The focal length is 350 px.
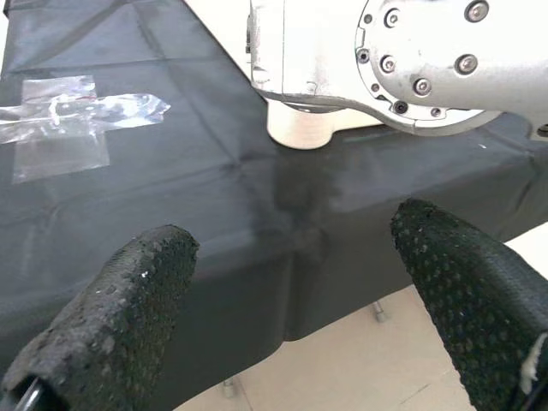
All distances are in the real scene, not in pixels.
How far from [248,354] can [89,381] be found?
0.221 metres

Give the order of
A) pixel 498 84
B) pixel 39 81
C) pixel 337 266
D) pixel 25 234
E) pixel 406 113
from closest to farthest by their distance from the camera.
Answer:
pixel 498 84 < pixel 406 113 < pixel 25 234 < pixel 337 266 < pixel 39 81

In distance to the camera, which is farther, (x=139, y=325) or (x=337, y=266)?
(x=337, y=266)

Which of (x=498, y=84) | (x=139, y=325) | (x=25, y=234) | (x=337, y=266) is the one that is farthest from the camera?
(x=337, y=266)

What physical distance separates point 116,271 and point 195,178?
18.6cm

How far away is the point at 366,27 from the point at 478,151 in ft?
0.775

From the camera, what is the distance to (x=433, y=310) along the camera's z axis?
0.260 feet

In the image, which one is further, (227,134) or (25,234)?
(227,134)

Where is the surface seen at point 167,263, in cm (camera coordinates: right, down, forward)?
(-2.6, 1.3, 8.1)

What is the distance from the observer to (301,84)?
0.508ft

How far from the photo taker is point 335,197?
0.252m

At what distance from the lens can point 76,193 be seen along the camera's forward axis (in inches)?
8.96

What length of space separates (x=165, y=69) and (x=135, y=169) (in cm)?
17.2

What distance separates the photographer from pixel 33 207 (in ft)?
0.705

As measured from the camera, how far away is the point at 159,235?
0.085 metres

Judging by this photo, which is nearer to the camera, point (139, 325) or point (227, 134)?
point (139, 325)

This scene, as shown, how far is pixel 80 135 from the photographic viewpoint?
27.4 cm

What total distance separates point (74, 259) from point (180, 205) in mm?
69

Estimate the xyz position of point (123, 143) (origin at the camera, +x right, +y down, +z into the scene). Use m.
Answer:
(-0.121, -0.049, 0.272)

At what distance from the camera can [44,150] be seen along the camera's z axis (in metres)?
0.256

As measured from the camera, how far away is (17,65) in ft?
1.136

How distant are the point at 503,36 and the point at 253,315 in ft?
0.662

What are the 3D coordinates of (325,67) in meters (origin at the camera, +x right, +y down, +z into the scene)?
(0.020, -0.058, 0.146)
